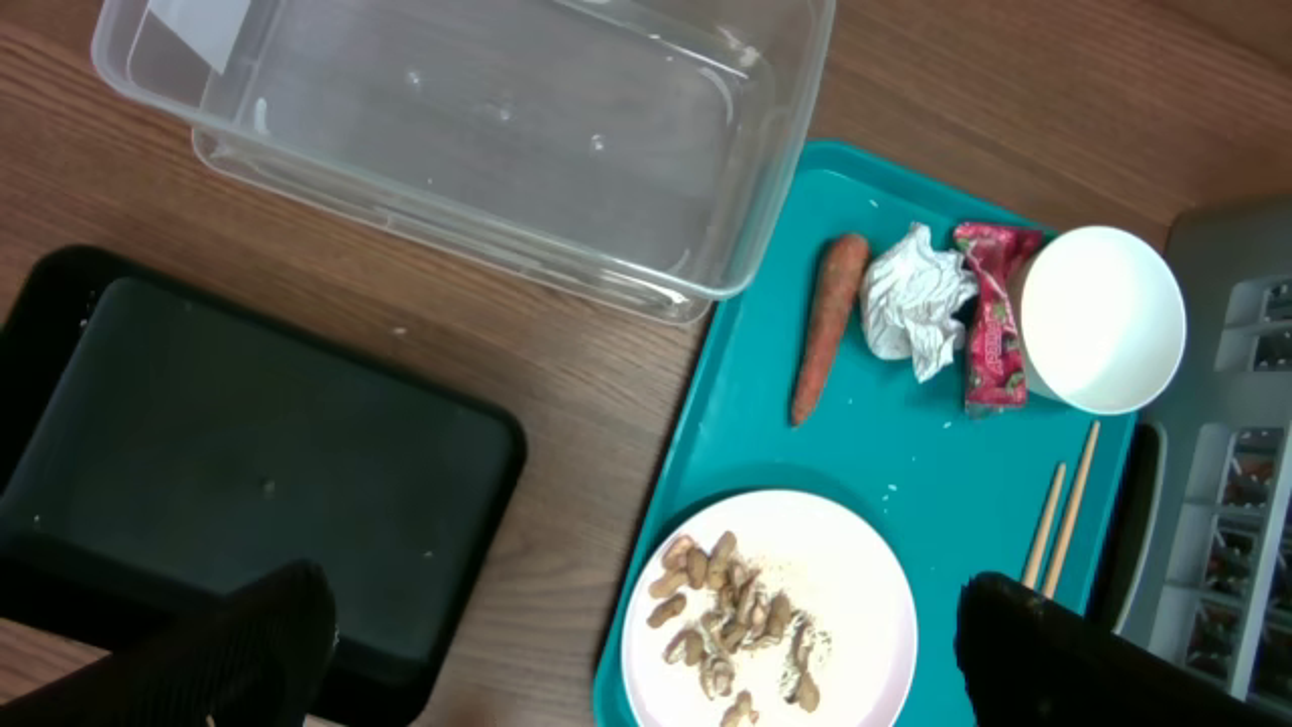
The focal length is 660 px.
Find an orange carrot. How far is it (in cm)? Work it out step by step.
Pixel: (844, 259)
Edge pixels: (799, 423), (852, 234)
Size in pixels = √((852 − 799)² + (423 − 234)²) = 196 px
Physical size ≈ 12.3 cm
Distance from the camera = focal length × physical size ÷ size in pixels = 660 × 12.3 ÷ 196 = 41.4 cm
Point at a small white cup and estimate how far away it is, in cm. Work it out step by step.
Pixel: (1097, 299)
Edge pixels: (1083, 229), (1118, 412)
Size in pixels = √((1118 − 1083)² + (412 − 229)²) = 186 px
Physical size ≈ 11.8 cm
Distance from the camera = focal length × physical size ÷ size in pixels = 660 × 11.8 ÷ 186 = 41.9 cm
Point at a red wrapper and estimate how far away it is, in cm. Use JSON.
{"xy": [998, 245], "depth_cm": 42.6}
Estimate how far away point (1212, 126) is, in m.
0.492
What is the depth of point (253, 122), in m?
0.380
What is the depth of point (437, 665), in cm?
38.4
